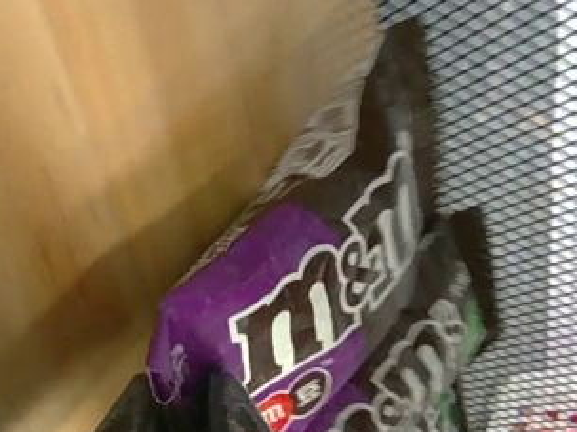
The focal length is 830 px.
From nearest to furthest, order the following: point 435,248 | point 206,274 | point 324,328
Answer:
point 206,274, point 324,328, point 435,248

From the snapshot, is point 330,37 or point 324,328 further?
point 330,37

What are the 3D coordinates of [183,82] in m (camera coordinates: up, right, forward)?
(0.025, -0.020, 0.159)

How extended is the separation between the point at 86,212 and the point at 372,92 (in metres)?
0.07

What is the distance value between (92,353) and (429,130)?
0.09 meters

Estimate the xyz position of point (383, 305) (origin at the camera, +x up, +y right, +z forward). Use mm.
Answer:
(-20, 21, 185)

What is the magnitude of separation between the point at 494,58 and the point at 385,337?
227 millimetres

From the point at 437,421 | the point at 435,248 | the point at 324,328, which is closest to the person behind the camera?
the point at 324,328

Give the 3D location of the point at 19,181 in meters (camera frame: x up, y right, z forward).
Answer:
(0.005, -0.042, 0.127)

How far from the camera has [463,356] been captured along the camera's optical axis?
0.722ft

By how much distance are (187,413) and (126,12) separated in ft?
0.23

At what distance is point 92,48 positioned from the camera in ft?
0.45

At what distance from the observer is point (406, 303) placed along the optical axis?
198 millimetres

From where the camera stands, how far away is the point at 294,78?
0.20 metres

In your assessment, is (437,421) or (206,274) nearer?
(206,274)

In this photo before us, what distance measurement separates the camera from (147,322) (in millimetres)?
159

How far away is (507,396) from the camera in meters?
0.48

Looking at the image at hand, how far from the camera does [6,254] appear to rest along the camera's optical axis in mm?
126

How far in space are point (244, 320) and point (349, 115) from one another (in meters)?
0.06

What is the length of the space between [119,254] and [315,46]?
0.259ft

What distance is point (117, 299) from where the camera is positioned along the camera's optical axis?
151 millimetres

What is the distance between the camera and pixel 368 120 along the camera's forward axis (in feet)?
0.58
